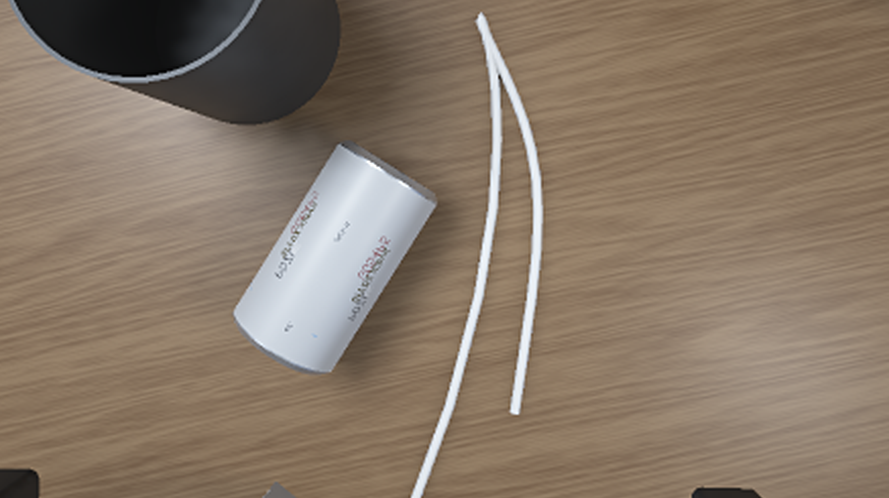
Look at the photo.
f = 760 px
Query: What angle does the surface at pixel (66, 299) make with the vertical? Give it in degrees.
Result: 90
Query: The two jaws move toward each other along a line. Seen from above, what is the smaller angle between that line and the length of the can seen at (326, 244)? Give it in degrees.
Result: 59
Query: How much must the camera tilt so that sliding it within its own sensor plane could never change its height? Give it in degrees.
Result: 3
